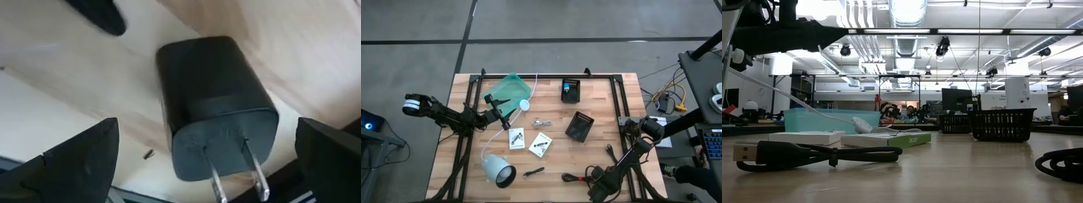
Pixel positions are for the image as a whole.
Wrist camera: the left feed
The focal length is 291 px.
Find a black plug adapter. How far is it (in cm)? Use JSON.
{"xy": [214, 117], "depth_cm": 8.1}
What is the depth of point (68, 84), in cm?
10.8
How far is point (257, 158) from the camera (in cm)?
9.6
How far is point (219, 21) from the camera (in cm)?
10.2
